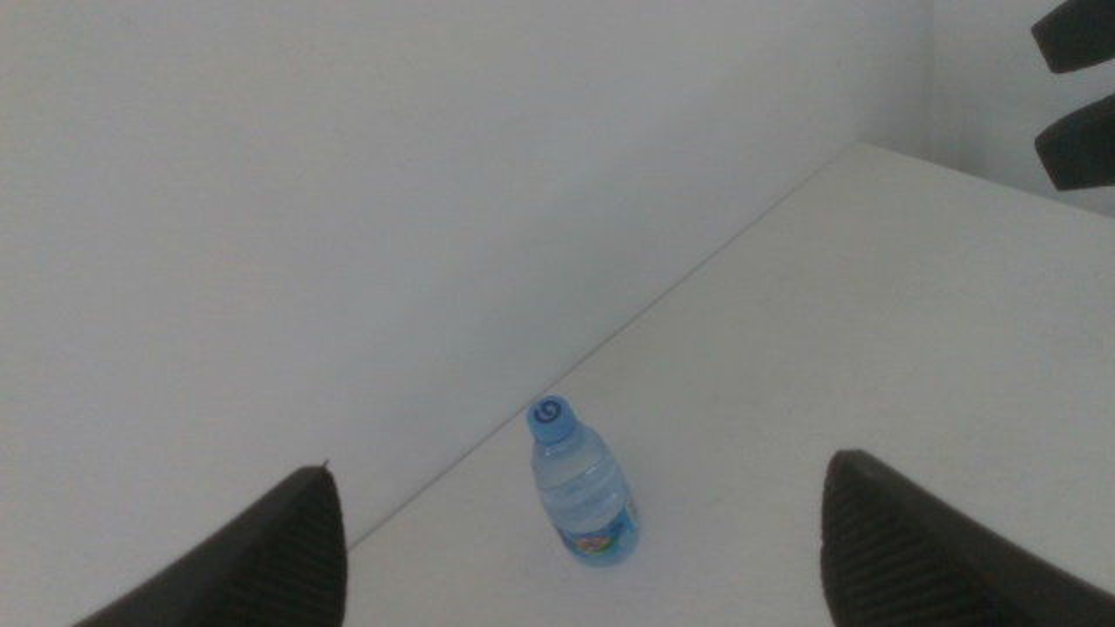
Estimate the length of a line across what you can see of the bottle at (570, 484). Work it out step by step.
Real size ≈ 6.0 cm
Endpoints: (541, 499), (616, 462)
Size in pixels = √((616 − 541)² + (499 − 462)²) = 84 px
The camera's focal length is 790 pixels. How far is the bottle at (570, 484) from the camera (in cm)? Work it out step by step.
Depth = focal length × real size ÷ size in pixels = 790 × 6.0 ÷ 84 = 56.4 cm
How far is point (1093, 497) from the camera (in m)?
0.55
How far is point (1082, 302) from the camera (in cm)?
66.0
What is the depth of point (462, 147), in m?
0.60
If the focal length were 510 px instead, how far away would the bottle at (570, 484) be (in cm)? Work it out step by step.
Depth = focal length × real size ÷ size in pixels = 510 × 6.0 ÷ 84 = 36.4 cm
